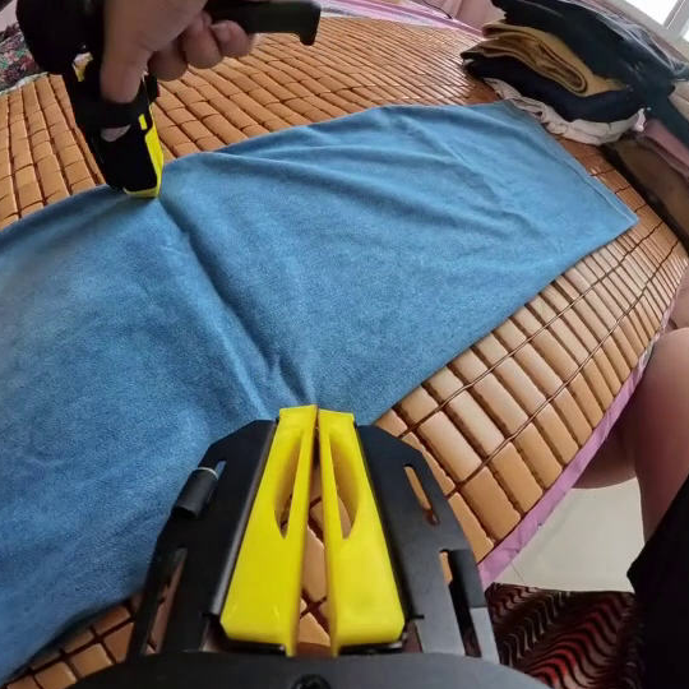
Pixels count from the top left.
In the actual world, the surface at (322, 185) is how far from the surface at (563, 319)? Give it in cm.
Roughly 19.8 cm in a straight line.
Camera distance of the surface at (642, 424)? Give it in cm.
About 27.8 cm from the camera.
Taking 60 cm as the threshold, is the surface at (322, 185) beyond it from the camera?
nope
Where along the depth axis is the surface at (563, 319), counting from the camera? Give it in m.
0.240 m from the camera.
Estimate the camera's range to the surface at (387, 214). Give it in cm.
The surface at (387, 214) sits about 24.3 cm away.
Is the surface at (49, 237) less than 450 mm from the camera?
yep
